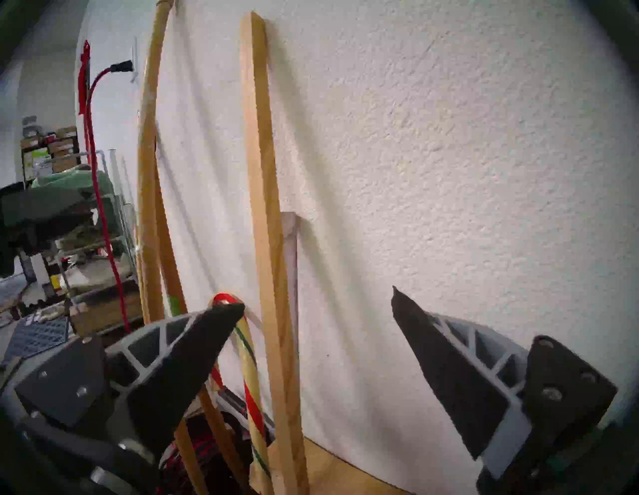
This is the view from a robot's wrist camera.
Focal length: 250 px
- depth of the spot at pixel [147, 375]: 2.3in
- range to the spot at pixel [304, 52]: 8.4in
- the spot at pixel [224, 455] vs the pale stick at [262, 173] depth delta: 8.7in
